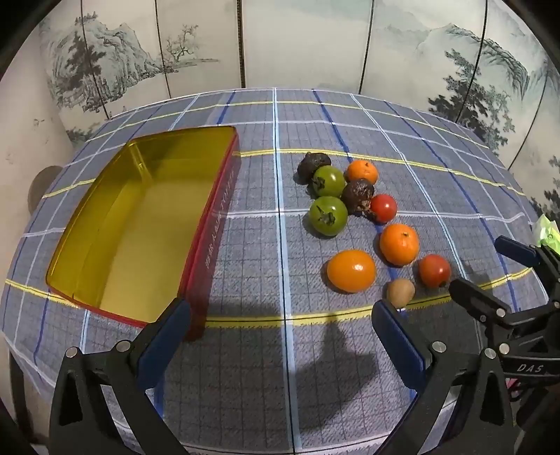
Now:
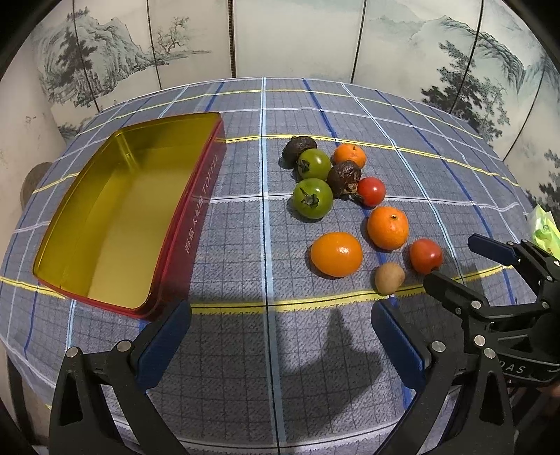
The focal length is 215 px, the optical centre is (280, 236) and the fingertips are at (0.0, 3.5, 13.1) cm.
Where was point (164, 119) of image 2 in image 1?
[178, 131]
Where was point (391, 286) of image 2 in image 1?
[401, 300]
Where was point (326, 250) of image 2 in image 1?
[341, 267]
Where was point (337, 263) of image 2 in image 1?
[351, 279]
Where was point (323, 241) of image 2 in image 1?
[338, 258]
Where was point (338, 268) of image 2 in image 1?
[352, 283]
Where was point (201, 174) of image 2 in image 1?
[220, 189]
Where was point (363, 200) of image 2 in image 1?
[375, 217]
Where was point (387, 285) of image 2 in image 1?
[398, 299]
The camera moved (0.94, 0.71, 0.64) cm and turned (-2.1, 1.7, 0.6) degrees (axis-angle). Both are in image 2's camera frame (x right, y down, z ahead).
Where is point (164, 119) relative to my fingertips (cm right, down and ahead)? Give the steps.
Match in image 1: (178, 131)
Lens distortion: too large to triangulate
Depth: about 21.7 cm
Right of the camera: about -14.9 cm
Down from the camera: about -15.1 cm
Offset = (right, down, depth) - fingertips = (-14.9, -15.1, 21.7) - (0.0, 3.5, 13.1) = (-14.9, -18.6, 8.6) cm
Between the fingers? no
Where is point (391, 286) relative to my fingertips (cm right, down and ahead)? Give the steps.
Match in image 1: (401, 300)
Lens distortion: too large to triangulate
Depth: about 14.7 cm
Right of the camera: about 8.5 cm
Down from the camera: about 3.8 cm
Offset = (right, down, depth) - fingertips = (8.5, 3.8, 14.7) - (0.0, 3.5, 13.1) = (8.5, 0.3, 1.6) cm
Between the fingers? no
